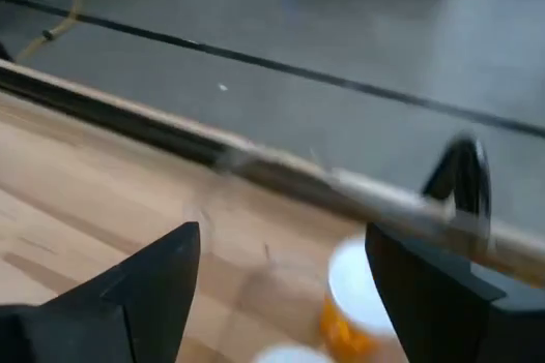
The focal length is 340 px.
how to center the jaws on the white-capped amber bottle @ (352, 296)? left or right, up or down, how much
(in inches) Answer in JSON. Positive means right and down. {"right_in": 1.5, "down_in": 2.3}
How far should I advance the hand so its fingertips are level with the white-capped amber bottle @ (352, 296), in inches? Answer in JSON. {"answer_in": 1.6}
